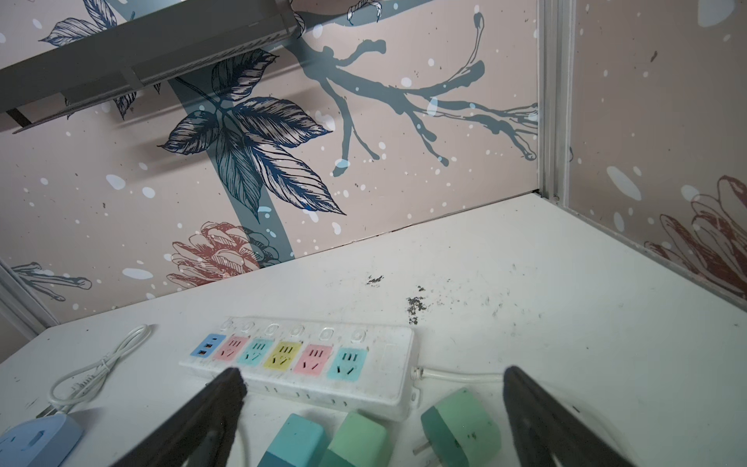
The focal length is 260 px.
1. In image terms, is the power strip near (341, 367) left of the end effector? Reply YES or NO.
YES
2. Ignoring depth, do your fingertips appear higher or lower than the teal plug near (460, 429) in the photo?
Higher
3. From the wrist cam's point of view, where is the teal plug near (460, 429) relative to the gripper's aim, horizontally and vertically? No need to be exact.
Right 0.07 m / down 0.12 m
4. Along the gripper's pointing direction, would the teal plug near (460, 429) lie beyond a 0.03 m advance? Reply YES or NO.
YES
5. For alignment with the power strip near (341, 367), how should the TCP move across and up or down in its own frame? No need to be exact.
Left 0.03 m / down 0.15 m
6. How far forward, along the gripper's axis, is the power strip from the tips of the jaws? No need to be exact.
Roughly 0.11 m
